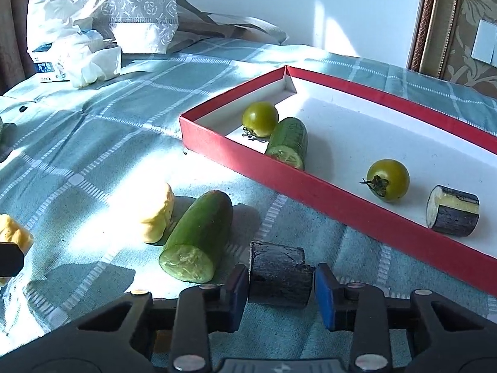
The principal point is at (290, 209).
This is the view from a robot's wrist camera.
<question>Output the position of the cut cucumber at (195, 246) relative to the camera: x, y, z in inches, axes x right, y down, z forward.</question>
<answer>(-1.9, 1.1, 6.7)</answer>
